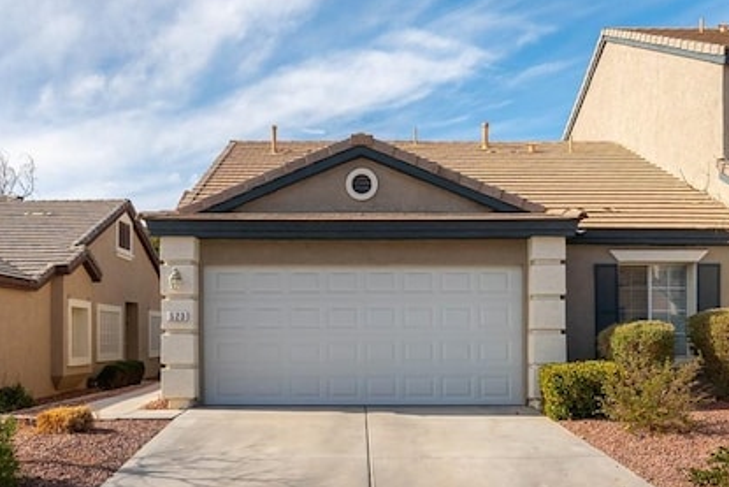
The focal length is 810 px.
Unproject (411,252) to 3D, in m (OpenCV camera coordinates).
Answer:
(0.76, 0.14, 13.02)

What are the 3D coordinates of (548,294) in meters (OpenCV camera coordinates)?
(2.88, 0.80, 12.58)

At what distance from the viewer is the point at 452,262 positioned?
42.6 ft

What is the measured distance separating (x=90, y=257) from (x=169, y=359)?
887 centimetres

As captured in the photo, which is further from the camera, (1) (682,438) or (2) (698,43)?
(2) (698,43)

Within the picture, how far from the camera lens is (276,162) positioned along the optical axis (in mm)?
17893

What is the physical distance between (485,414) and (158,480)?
525 cm

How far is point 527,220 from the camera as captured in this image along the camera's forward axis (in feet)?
41.2

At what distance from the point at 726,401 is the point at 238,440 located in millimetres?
7634

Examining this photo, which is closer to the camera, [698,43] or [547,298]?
[547,298]

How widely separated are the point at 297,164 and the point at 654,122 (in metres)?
9.60

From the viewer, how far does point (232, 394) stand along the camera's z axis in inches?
507

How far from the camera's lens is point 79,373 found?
20621mm

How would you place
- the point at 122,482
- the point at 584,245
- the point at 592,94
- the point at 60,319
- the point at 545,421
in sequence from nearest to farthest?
1. the point at 122,482
2. the point at 545,421
3. the point at 584,245
4. the point at 60,319
5. the point at 592,94

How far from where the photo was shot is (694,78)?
16691 mm

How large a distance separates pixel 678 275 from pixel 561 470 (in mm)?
6792

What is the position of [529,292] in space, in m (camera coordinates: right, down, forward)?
(2.60, 0.77, 12.69)

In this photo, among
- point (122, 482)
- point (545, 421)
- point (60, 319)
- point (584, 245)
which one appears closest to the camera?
point (122, 482)

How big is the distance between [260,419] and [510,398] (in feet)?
13.0

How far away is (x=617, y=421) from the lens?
1103cm

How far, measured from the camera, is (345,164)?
1315 centimetres

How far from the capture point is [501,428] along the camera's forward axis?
11079 mm
